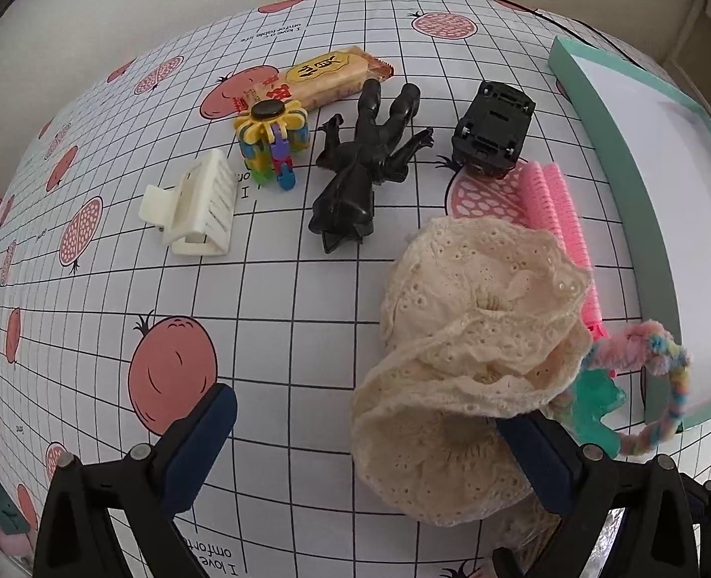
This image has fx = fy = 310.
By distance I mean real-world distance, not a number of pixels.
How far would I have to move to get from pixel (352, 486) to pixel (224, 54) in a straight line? 0.290 meters
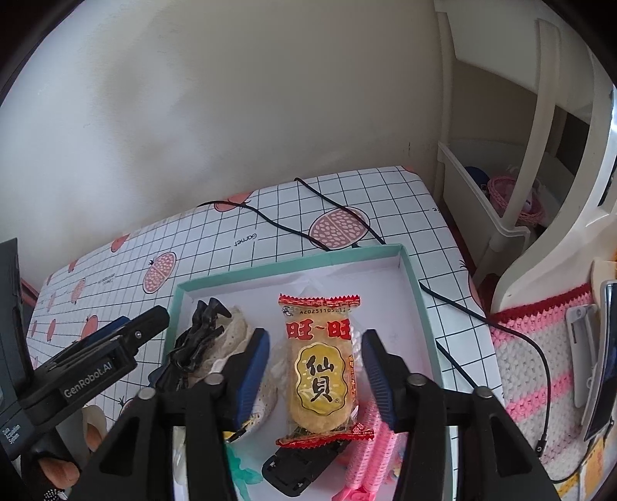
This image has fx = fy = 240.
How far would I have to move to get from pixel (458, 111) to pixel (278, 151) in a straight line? 0.310 meters
